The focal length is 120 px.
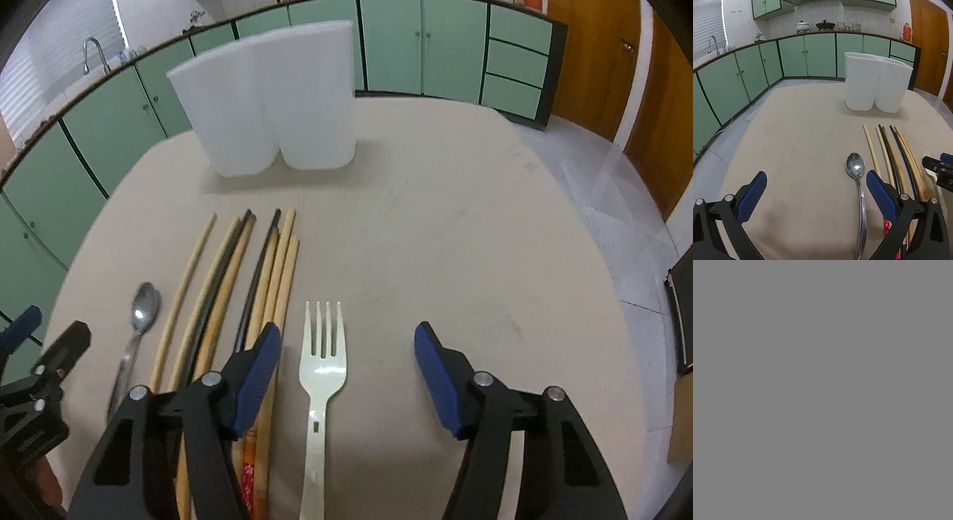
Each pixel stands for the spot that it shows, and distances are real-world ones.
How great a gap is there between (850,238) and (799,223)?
0.064 meters

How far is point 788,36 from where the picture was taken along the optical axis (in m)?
1.410

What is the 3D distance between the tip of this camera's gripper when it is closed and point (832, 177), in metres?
0.042

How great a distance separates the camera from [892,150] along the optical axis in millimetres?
183

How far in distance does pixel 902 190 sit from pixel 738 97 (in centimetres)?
154.3

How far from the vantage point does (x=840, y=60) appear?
1.517m

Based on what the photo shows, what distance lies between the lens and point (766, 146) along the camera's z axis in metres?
0.201

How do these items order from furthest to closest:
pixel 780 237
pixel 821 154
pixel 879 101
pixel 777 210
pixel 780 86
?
pixel 780 86
pixel 879 101
pixel 821 154
pixel 777 210
pixel 780 237

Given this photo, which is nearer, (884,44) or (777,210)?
(777,210)

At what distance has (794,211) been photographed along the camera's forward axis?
0.403ft

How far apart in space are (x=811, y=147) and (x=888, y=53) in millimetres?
1701

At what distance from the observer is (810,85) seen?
0.386 meters

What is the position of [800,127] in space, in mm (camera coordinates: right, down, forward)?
(-43, -5, 234)

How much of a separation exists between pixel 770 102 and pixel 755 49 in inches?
58.02

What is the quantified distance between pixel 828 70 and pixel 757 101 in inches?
43.41

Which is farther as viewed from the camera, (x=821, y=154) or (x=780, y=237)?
(x=821, y=154)

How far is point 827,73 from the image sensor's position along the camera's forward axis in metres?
1.709

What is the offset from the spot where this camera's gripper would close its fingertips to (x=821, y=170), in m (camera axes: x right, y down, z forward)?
(0.005, 0.016, 0.037)

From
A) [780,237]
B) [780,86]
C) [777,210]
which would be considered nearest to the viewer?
[780,237]

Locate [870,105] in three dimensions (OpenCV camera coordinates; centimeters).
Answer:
(11.1, -5.8, 26.7)

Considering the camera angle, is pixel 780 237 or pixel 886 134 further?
pixel 886 134

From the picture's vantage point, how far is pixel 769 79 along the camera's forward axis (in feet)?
5.269

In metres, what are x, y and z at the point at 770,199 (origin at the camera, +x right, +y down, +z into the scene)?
(-0.069, 0.092, 0.132)

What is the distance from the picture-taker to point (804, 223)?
111 mm

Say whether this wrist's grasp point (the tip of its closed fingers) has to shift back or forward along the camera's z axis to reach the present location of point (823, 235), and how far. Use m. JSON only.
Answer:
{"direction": "back", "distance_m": 0.029}

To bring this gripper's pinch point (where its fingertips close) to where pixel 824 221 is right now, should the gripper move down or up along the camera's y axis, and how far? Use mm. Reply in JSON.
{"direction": "down", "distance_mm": 64}

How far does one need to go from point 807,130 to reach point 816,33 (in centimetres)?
173.0
